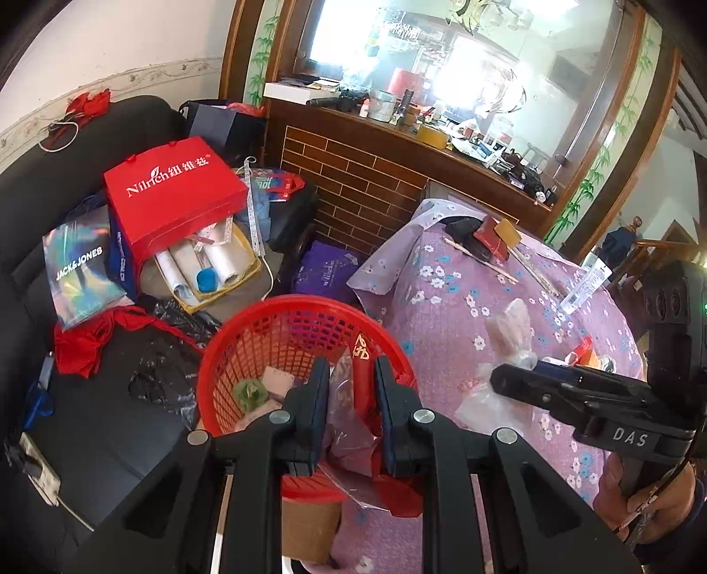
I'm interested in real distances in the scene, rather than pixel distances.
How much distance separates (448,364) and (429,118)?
3.022 feet

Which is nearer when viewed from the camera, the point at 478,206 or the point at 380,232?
the point at 478,206

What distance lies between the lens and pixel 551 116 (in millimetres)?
738

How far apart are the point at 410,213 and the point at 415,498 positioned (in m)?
0.996

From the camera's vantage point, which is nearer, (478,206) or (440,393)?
(440,393)

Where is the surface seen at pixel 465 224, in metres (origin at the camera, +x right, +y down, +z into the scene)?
(0.243, -0.150, 0.533)

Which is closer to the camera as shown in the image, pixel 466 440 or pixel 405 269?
pixel 466 440

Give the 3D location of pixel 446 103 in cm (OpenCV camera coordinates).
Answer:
(37.7, -76.3, 84.6)

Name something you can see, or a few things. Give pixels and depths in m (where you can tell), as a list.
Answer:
- purple-clothed counter (446,309): 0.387 m
- red basket (283,336): 0.314 m
- black sofa (133,420)

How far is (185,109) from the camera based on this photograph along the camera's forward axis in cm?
72.7

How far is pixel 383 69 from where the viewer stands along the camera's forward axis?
2.667ft

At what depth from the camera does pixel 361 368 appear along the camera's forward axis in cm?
11.1

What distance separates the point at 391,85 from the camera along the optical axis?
847mm

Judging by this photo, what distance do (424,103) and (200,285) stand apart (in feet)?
3.361

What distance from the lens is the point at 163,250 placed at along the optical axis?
0.564 meters

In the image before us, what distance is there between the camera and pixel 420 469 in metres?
0.066

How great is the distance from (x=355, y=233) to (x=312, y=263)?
21.9 cm

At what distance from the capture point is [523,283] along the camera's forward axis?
1.741 ft
